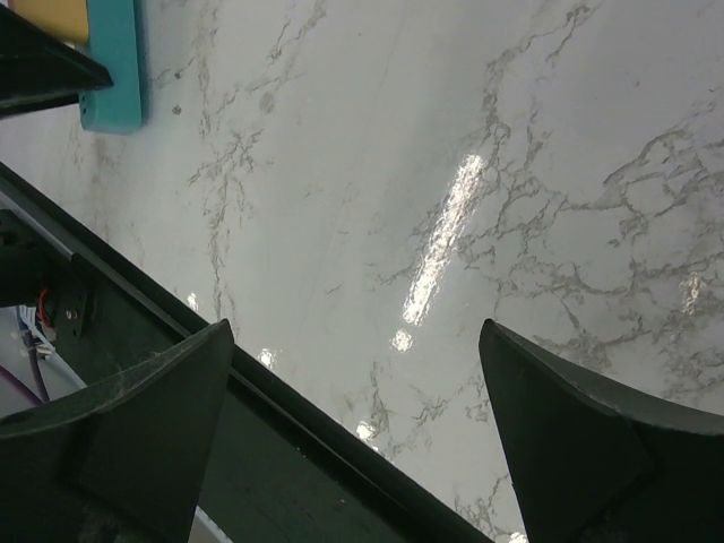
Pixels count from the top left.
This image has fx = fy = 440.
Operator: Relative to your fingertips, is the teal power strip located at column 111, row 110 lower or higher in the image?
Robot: higher
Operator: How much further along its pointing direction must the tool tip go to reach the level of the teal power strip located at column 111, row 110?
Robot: 0.22m
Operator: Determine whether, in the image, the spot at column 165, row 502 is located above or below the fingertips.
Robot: below
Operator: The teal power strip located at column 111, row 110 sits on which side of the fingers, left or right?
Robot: left
